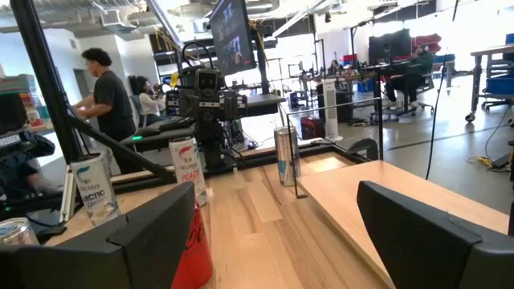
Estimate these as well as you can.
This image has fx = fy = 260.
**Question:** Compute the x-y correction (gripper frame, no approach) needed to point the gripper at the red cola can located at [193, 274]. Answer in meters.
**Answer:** Left 0.087 meters, then down 0.211 meters

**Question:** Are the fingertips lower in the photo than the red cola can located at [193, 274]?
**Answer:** No

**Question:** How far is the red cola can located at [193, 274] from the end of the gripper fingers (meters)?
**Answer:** Around 0.275 meters

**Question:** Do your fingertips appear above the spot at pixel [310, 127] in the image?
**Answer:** No

